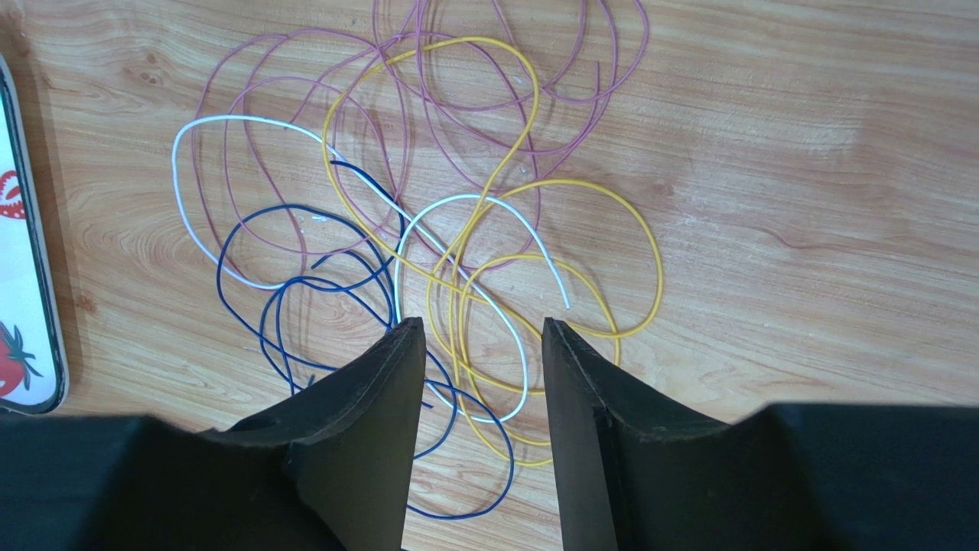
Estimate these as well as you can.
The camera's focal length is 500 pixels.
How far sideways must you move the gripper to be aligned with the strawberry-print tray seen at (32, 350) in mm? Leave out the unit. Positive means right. -325
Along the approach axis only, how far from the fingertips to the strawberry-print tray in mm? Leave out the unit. 99
